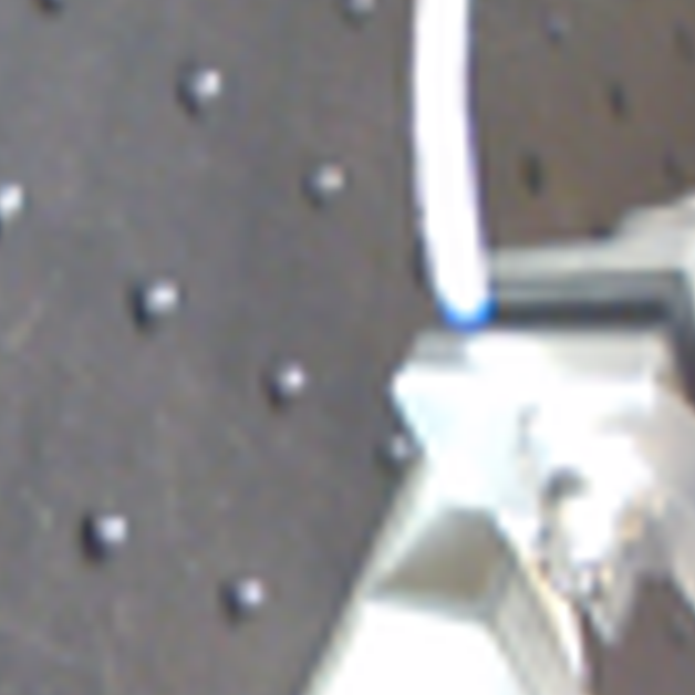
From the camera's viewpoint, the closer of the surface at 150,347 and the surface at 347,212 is the surface at 150,347.
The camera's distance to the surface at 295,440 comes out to 166 millimeters.
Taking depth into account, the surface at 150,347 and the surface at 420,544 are 54 millimeters apart.
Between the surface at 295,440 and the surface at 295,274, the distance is 19 millimeters.
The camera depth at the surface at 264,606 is 161 millimeters.
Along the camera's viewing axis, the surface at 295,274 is 168 millimeters out.
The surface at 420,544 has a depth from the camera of 177 millimeters.
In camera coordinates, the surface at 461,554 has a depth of 172 millimeters.
